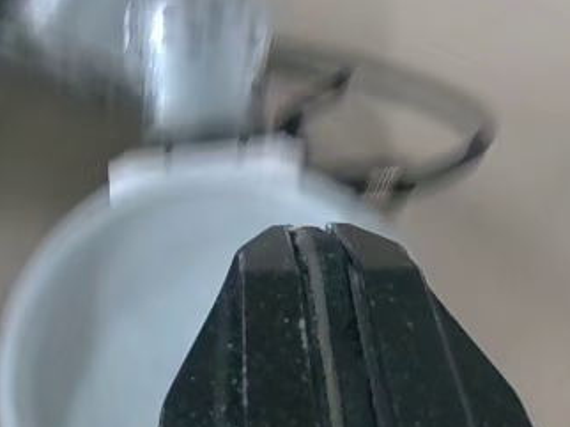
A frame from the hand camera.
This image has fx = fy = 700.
Of the spot at pixel [161, 238] and the spot at pixel [315, 353], the one with the larger depth is the spot at pixel [161, 238].
The spot at pixel [362, 256] is at a depth of 7.8 centimeters.
The spot at pixel [142, 259] lies at a distance from the spot at pixel [161, 238] of about 0.5 centimeters.
The depth of the spot at pixel [92, 229] exceeds that of the spot at pixel [374, 240] by 3.6 centimeters.
Measured in 3D, the distance from the spot at pixel [374, 240] to the spot at pixel [315, 353] is 2.5 centimeters.
The spot at pixel [259, 355] lies at roughly 6.3 centimeters from the camera.
